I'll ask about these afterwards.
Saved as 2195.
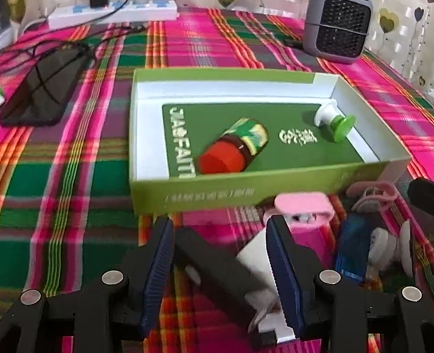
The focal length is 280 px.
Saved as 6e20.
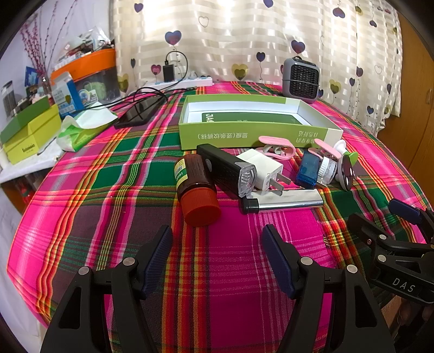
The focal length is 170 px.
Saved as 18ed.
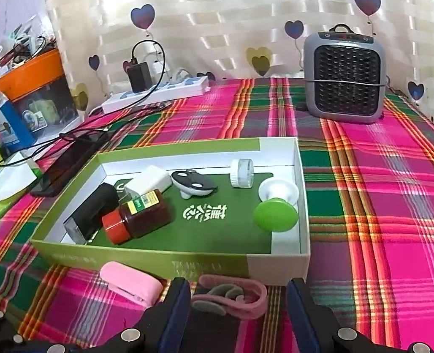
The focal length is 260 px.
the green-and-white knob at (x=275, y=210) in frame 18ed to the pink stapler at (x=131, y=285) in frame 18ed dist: 115 millimetres
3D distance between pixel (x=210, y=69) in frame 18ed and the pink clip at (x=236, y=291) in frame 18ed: 559 millimetres
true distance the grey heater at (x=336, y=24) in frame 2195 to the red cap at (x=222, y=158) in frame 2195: 340 millimetres
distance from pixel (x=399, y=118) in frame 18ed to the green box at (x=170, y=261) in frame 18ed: 414 millimetres
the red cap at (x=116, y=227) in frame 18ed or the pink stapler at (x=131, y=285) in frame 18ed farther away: the red cap
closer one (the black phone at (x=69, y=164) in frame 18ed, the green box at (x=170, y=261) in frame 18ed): the green box
